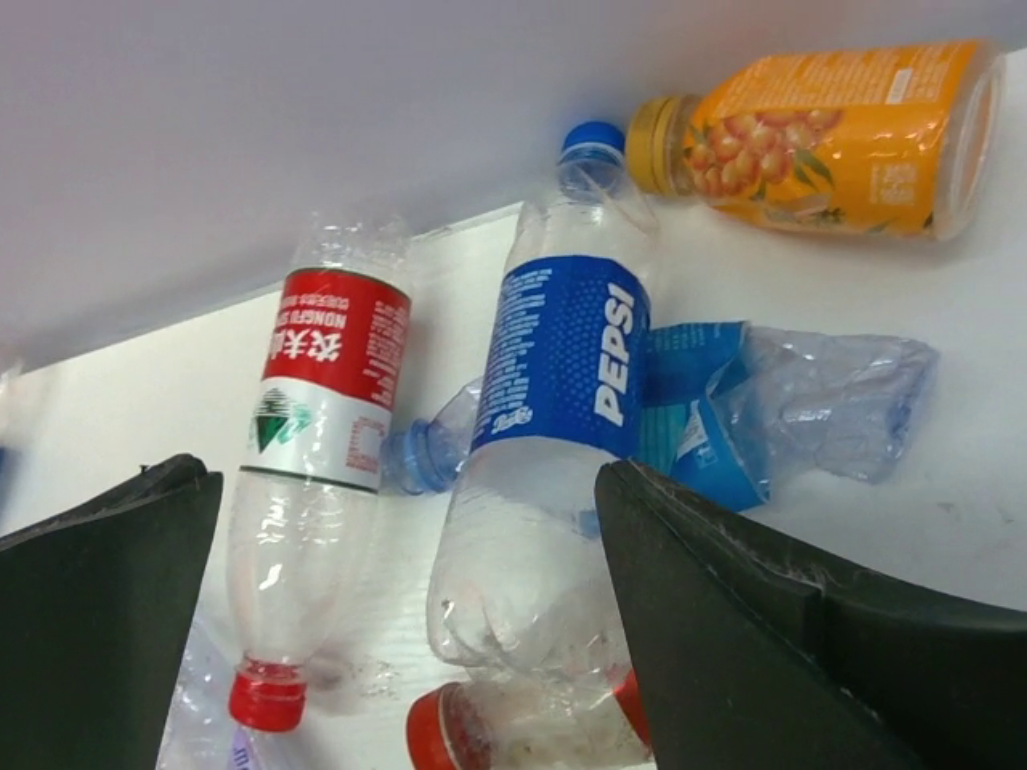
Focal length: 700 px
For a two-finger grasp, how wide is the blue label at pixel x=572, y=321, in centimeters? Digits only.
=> 5.1
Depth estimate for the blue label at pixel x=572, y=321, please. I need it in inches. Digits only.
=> 9.3
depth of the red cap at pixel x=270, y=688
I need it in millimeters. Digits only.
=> 284
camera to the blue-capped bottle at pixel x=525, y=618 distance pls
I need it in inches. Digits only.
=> 7.6
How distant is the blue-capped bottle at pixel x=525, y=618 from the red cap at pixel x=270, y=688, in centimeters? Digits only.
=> 14.2
